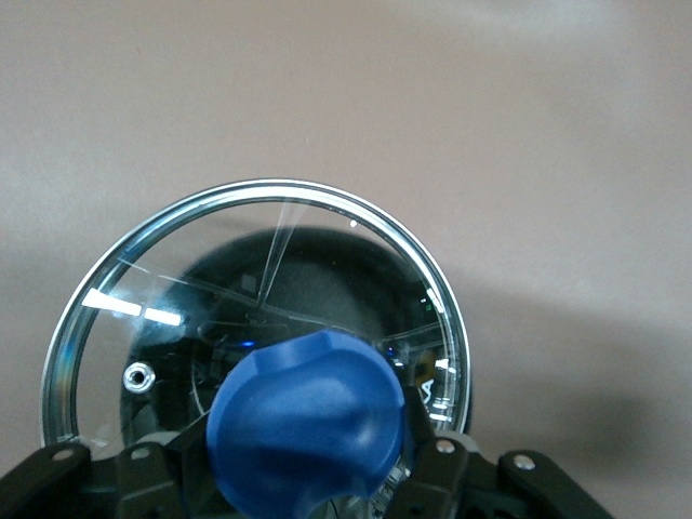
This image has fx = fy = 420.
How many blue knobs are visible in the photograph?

There is one blue knob.

what depth is the blue knob at (308, 427) at
Measure in inches. A rough figure will do. Answer in JSON.

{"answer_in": 5}

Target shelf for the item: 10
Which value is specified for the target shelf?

The value is 10.

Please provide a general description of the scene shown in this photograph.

A transparent round lid with a shiny rim and a blue knob is seen close to the camera, with black gripper parts along the bottom edge. A dark object is visible through and behind the lid. The background is a plain, light beige-grey surface with soft shadows.

